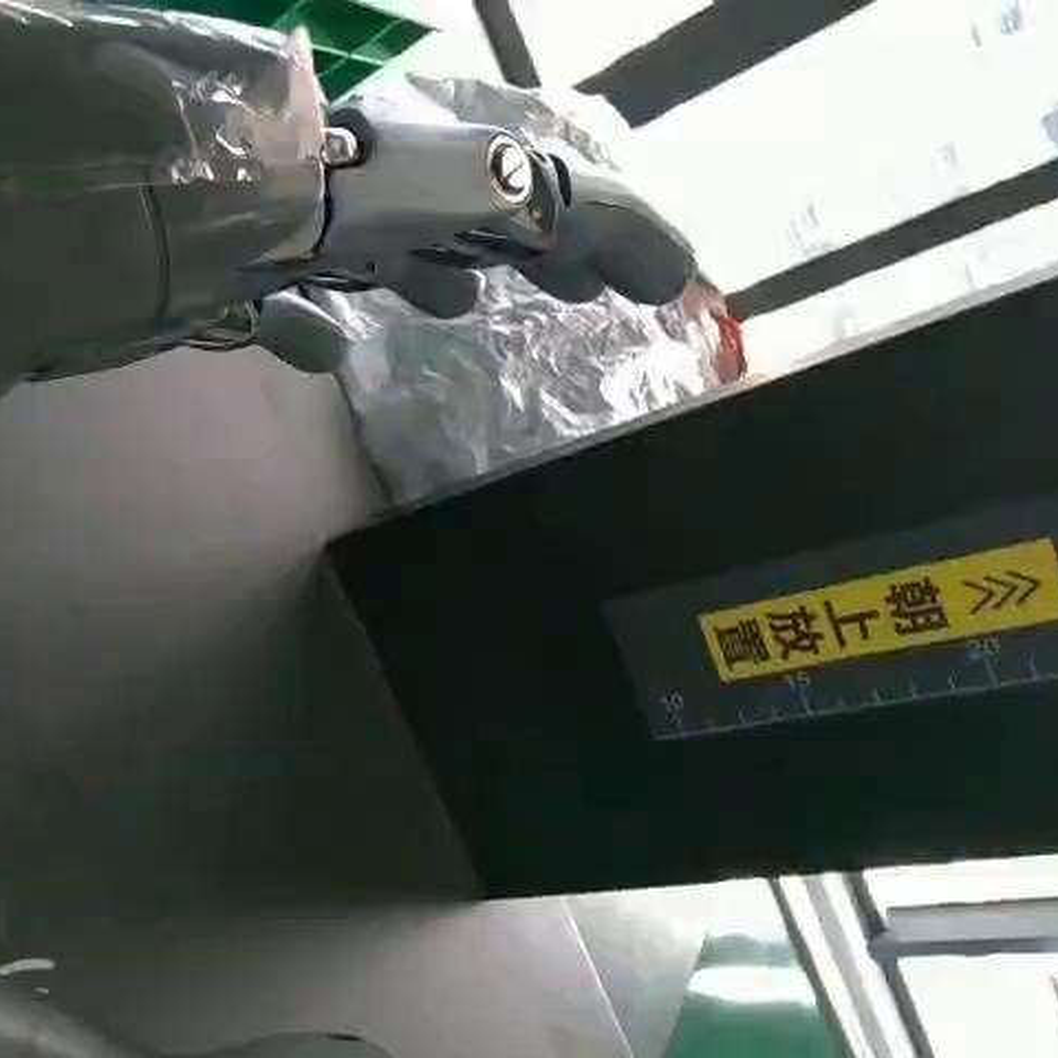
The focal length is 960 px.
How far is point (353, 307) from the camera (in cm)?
36.6
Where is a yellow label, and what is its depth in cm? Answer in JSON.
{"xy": [981, 594], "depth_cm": 22.5}
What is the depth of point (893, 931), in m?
1.859
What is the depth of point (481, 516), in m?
0.286
